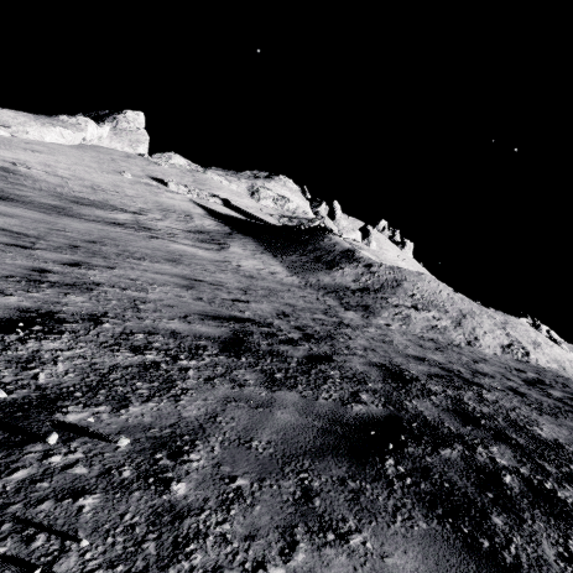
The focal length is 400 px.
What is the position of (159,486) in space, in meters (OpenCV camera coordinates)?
(-0.54, 0.86, 1.69)

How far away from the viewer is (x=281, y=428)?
8.41 feet

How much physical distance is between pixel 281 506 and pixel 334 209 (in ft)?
117

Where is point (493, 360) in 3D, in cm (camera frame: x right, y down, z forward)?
(690, 249, 1250)

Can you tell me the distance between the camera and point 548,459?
2919 mm

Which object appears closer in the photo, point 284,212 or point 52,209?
point 52,209

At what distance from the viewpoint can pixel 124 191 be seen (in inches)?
1174

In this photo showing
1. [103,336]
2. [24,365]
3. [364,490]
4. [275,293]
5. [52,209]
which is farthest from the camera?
[52,209]

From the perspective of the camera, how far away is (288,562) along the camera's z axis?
4.43 feet

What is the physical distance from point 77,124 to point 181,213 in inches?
733

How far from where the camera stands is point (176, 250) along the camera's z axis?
51.3ft

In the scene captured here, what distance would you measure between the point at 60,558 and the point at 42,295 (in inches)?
159

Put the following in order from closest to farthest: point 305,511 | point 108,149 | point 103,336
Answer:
point 305,511
point 103,336
point 108,149

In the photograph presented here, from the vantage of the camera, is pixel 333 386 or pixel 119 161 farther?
pixel 119 161

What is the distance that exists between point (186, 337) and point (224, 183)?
4786 cm

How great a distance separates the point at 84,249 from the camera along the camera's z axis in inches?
382

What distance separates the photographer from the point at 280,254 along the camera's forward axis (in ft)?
77.2

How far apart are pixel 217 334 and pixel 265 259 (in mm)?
16443

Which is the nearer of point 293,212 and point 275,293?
point 275,293

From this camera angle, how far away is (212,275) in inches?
479

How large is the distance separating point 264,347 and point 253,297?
5176mm

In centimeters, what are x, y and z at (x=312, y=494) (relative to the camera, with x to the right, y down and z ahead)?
(13, 100, 183)

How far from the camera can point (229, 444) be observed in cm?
220
